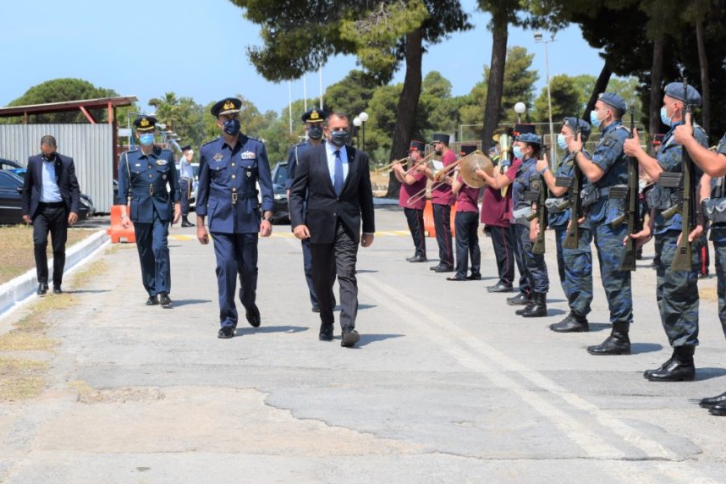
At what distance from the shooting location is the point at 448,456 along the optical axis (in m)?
5.82

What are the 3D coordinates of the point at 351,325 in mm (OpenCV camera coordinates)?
(-92, 670, 9390)

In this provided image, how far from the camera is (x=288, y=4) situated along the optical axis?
38977 millimetres

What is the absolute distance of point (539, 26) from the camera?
3798 centimetres

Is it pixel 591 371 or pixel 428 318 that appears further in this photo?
pixel 428 318

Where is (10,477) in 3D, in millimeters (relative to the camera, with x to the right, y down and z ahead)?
(-1649, 1103, 5446)

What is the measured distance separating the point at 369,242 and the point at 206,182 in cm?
161

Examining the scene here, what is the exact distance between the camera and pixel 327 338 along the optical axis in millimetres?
9795

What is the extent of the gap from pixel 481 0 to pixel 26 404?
1258 inches

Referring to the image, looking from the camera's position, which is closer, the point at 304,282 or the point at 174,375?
the point at 174,375

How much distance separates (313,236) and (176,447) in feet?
12.5

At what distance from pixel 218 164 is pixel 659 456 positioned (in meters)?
5.28

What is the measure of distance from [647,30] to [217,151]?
27546 millimetres

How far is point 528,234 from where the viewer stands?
39.0 feet

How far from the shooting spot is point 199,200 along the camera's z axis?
403 inches

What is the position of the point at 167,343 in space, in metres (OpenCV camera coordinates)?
(-1.62, 0.84, 9.64)

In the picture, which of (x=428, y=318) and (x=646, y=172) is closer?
(x=646, y=172)

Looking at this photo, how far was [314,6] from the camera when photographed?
39.1 m

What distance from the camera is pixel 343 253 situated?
9532 mm

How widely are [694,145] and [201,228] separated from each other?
4.85 meters

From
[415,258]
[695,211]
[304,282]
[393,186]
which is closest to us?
[695,211]

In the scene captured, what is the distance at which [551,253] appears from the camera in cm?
2007

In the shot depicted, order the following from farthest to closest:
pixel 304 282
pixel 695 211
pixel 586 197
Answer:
pixel 304 282 > pixel 586 197 > pixel 695 211
